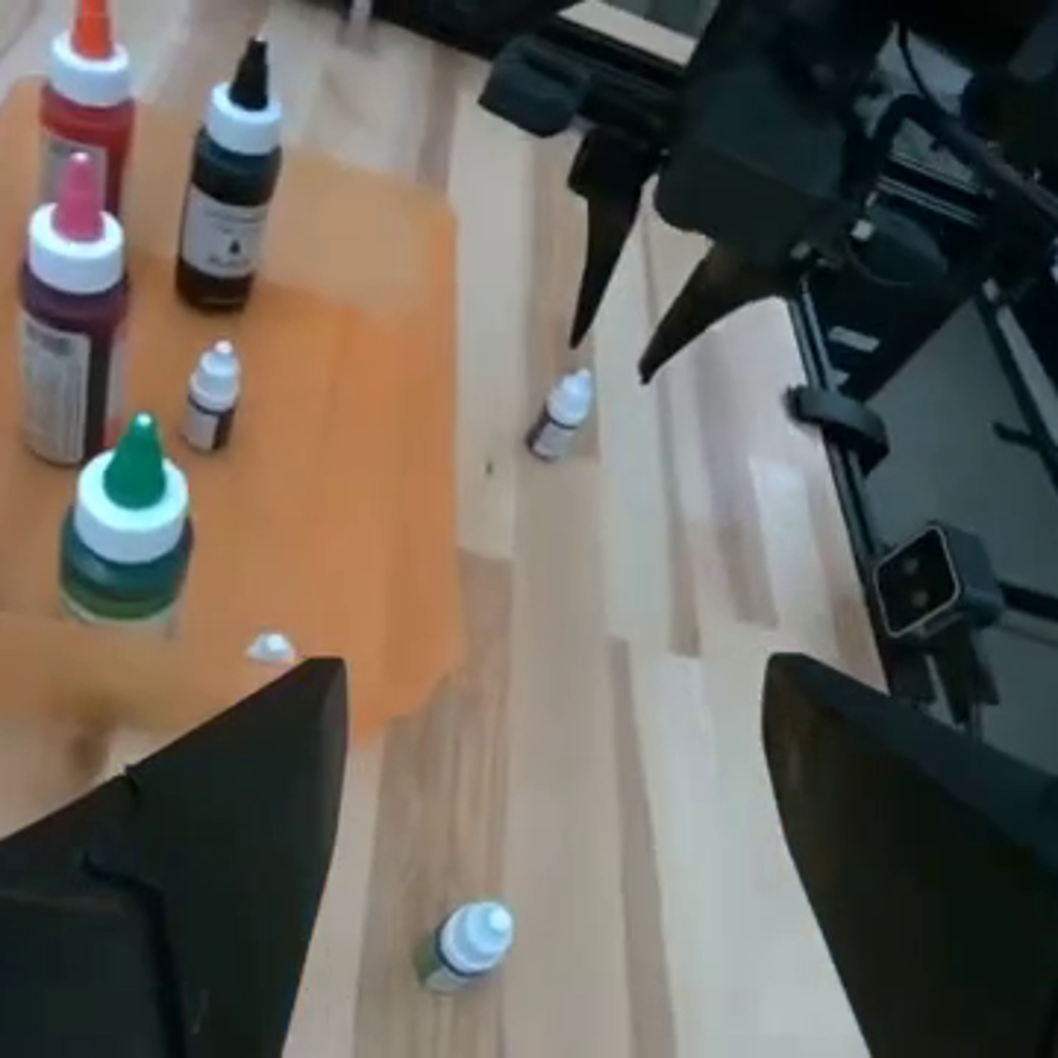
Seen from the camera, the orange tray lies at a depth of 15.4 inches.
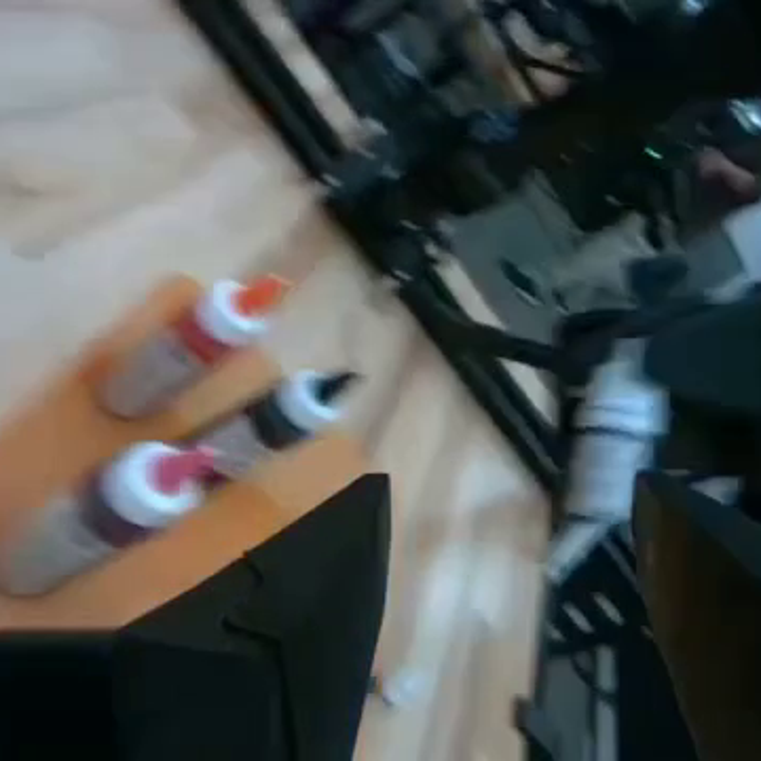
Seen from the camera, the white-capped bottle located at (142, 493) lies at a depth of 9.5 inches.
